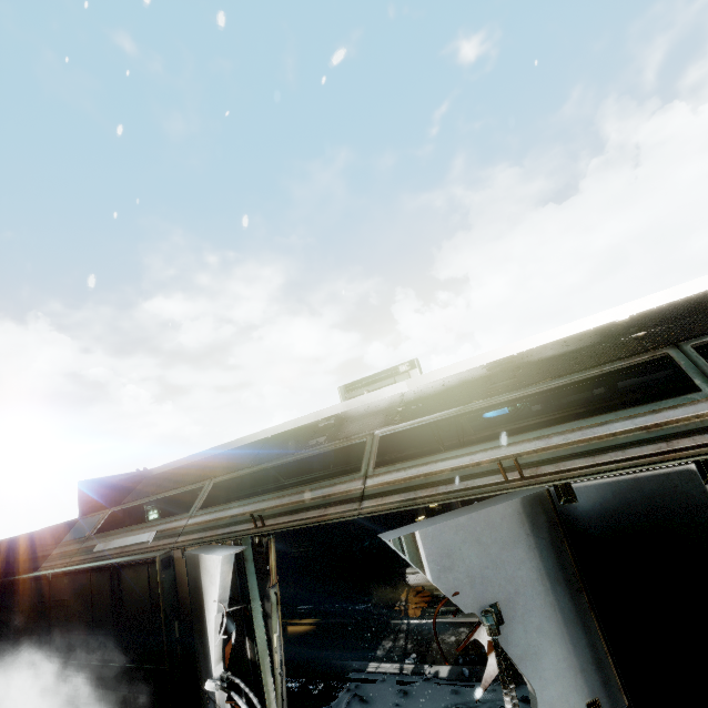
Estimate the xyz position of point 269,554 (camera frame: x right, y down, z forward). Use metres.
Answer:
(-1.16, 2.75, 4.82)

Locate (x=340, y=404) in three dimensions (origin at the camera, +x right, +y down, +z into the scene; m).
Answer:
(-0.31, 1.14, 7.80)

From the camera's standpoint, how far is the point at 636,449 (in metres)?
3.07

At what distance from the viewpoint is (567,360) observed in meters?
5.12

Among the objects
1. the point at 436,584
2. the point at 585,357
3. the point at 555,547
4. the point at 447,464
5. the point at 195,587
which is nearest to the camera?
the point at 436,584

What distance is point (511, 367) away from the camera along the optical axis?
18.6 feet

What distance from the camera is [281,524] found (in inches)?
188

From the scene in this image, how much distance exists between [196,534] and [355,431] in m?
3.05

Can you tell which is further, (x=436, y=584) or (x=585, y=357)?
(x=585, y=357)

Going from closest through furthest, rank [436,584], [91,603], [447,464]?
[436,584] → [447,464] → [91,603]

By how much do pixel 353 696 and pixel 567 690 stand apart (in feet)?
15.3

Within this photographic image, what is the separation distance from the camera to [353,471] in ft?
39.8

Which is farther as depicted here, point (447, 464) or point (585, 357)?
point (585, 357)

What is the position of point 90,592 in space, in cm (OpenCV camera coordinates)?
(-466, 424, 626)

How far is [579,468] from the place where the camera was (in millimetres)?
3205

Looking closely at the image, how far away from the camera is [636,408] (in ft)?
11.0

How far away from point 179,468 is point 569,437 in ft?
31.5

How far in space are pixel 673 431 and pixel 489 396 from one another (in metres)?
2.45

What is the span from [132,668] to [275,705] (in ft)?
8.91

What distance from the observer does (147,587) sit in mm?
5506

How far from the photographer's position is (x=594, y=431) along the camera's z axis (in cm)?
340

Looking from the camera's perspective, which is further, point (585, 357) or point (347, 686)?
point (347, 686)

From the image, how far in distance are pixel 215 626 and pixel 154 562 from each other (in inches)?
78.4
